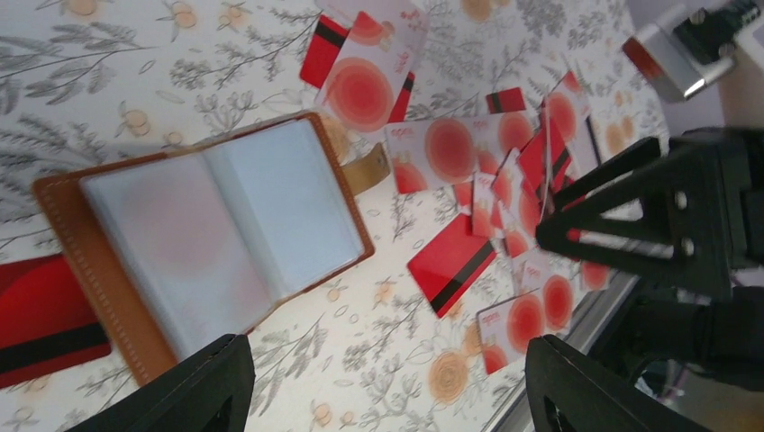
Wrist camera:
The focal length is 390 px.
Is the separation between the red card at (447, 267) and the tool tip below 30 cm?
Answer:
Yes
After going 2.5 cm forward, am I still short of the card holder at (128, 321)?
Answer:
Yes
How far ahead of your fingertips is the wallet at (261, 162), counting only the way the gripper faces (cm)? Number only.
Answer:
14.6
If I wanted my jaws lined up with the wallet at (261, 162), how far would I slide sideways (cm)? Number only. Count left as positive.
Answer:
+7.5
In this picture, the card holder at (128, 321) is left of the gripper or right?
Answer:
left
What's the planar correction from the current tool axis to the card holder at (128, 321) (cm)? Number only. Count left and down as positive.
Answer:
(+11.1, +3.9)
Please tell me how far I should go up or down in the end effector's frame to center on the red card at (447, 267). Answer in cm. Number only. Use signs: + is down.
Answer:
+9.8
